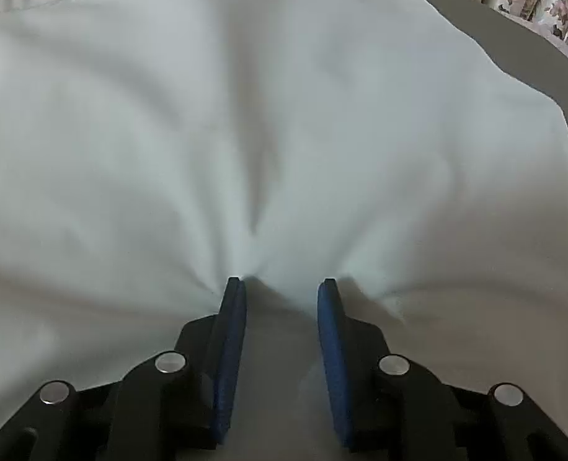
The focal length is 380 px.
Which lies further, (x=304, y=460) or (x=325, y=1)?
(x=325, y=1)

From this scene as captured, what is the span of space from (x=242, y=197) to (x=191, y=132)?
1.34 inches

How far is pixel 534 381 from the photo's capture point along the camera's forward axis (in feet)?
0.342

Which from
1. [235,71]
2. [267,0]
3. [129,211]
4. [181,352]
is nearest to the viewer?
[181,352]

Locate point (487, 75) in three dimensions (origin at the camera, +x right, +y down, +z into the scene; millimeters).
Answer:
(119, -87, 186)

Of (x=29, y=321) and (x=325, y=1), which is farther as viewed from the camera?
(x=325, y=1)

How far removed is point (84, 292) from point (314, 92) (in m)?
0.126

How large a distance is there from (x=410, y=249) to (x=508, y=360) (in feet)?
0.177

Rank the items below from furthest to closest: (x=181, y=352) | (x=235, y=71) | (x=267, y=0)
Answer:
1. (x=267, y=0)
2. (x=235, y=71)
3. (x=181, y=352)

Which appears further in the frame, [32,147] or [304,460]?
[32,147]

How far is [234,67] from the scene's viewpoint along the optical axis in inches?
6.14

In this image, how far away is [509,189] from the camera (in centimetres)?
14.3

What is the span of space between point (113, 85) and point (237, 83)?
0.056 meters

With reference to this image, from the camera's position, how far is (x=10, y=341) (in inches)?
3.77

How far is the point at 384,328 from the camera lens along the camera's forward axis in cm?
11.5

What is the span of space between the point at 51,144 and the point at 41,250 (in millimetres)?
50

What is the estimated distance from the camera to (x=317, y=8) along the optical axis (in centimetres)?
19.7

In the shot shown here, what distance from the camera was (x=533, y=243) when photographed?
0.132 metres

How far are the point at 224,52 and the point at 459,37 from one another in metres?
0.157

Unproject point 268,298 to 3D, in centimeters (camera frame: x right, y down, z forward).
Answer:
(-0.5, 2.2, 12.0)

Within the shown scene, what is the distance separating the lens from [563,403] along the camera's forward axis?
0.100 m

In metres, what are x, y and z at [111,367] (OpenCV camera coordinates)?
(-0.050, 0.041, 0.099)

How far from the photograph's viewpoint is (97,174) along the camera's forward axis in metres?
0.134
